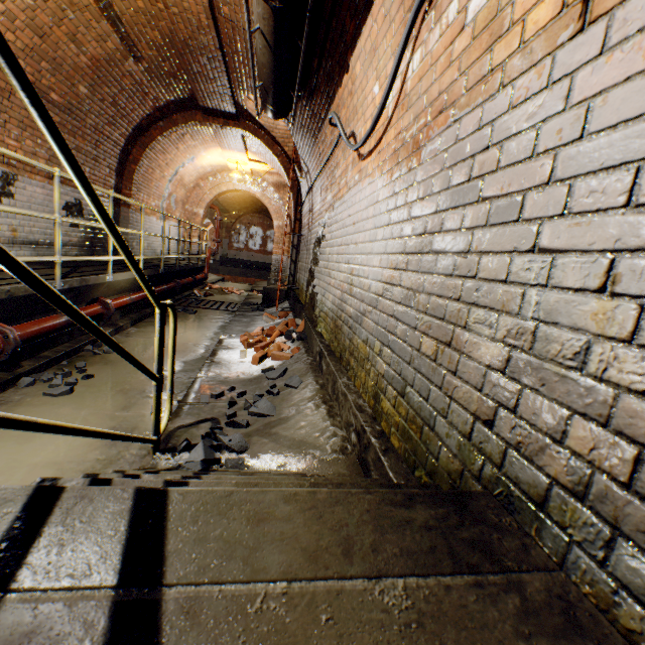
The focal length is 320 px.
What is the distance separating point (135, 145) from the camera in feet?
25.6

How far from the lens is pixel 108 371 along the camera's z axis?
3.88 m

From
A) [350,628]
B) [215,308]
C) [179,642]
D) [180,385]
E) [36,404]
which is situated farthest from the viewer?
[215,308]

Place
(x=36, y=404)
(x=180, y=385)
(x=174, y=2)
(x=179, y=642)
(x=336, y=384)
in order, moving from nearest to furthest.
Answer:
(x=179, y=642), (x=336, y=384), (x=36, y=404), (x=180, y=385), (x=174, y=2)

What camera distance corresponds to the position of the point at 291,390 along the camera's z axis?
3166 mm

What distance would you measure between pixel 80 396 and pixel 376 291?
310cm

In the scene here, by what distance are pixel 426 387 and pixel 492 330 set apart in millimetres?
475

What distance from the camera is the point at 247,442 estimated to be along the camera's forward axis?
2430mm

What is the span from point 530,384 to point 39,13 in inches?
261

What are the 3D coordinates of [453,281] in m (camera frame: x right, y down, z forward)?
(0.53, -0.17, 1.31)

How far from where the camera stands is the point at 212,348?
531cm

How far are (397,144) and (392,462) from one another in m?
1.87

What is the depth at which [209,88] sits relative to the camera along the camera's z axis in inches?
257

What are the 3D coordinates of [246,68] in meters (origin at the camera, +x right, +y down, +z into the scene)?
(-1.33, -4.44, 5.63)

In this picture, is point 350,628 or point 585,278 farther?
point 585,278

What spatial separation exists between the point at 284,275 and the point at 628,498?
14.6 meters

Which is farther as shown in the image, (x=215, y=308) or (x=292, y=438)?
(x=215, y=308)

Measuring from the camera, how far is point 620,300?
68 centimetres

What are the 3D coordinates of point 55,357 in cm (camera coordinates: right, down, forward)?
(-316, 41, 382)

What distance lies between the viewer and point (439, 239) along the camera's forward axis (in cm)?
145

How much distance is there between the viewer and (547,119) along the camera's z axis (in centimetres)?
91

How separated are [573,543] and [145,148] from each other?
32.6 feet

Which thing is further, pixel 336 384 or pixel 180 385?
pixel 180 385
